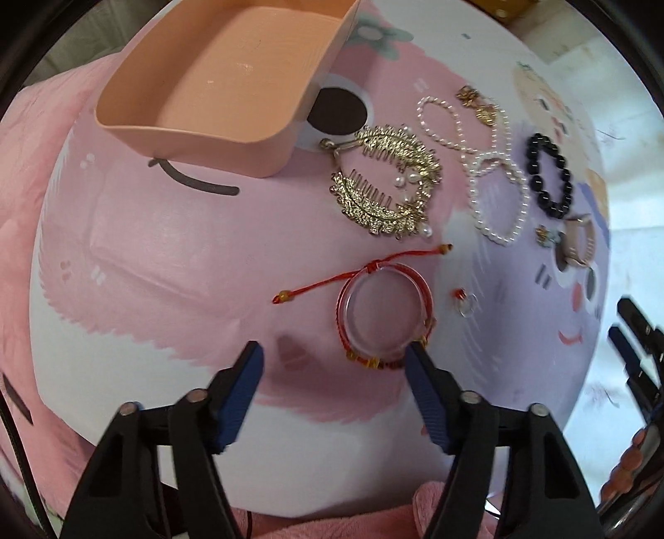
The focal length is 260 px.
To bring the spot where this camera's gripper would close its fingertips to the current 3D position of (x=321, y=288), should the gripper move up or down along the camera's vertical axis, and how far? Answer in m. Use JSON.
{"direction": "up", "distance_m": 0.031}

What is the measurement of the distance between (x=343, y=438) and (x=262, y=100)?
208 millimetres

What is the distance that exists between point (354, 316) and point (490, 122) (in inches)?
7.28

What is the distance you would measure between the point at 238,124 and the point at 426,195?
0.381 feet

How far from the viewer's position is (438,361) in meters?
0.144

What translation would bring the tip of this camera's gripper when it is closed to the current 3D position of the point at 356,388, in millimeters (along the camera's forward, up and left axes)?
(6, -26, -15)

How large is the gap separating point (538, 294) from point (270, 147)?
216 mm

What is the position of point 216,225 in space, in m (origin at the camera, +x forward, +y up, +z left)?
(0.120, 0.028, 0.059)

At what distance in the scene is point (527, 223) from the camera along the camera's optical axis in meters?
0.154

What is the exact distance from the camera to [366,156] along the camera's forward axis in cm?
13.0

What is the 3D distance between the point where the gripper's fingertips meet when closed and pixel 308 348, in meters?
0.011

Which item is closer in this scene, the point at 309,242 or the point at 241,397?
the point at 241,397

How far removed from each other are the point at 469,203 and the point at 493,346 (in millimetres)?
101

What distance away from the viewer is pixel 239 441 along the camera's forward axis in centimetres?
12.7

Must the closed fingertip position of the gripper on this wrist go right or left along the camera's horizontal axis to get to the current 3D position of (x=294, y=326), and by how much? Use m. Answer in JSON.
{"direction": "left", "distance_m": 0.018}

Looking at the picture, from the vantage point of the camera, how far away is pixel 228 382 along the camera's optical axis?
77 mm

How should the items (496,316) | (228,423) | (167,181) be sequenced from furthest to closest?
(496,316), (167,181), (228,423)

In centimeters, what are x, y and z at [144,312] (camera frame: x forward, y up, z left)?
(11.5, -1.8, 10.5)

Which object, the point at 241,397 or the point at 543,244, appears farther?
the point at 543,244

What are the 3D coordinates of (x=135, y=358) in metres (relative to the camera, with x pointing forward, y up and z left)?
(0.114, -0.046, 0.117)

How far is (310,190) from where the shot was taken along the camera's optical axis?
0.126 m

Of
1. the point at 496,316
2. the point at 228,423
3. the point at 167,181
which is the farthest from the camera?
the point at 496,316

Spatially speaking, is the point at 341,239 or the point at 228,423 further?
the point at 341,239

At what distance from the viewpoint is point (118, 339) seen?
11.2 centimetres

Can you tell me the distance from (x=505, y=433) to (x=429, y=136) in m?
0.163

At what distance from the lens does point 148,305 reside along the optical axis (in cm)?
11.5

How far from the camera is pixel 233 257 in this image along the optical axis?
122 millimetres
